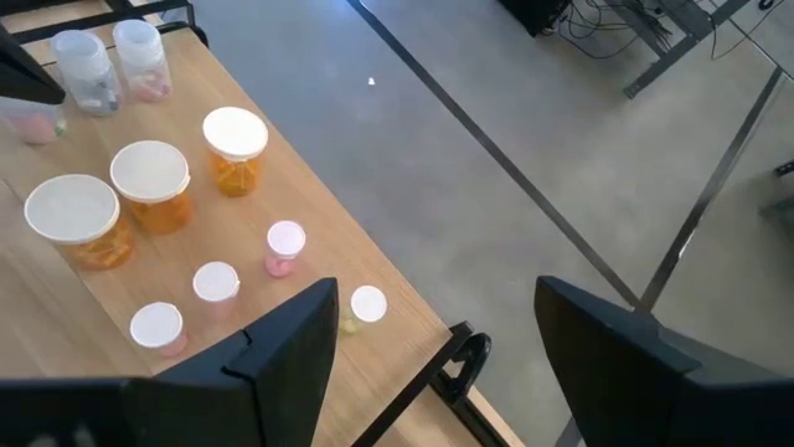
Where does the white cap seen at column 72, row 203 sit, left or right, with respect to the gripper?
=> Left.
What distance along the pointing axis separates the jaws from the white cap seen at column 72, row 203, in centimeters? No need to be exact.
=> Approximately 14 centimeters.
